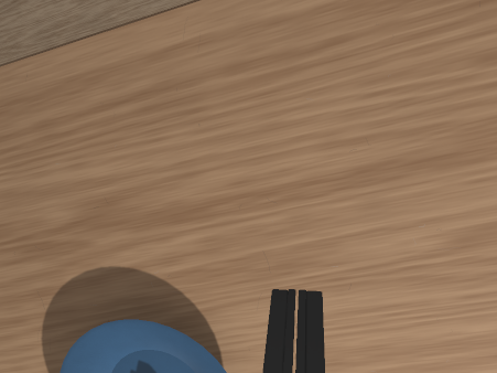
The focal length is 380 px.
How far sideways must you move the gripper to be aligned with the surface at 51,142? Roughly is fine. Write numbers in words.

Left by one hundred seventy-two millimetres

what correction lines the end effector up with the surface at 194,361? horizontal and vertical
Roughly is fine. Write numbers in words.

Left by seventy-one millimetres and down by one hundred forty-four millimetres

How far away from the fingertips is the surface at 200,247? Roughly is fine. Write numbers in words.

One hundred fifty-two millimetres

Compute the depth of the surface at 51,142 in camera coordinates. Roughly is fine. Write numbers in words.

Two hundred sixty-two millimetres

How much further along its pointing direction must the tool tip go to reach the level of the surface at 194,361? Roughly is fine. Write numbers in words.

Seventy-eight millimetres

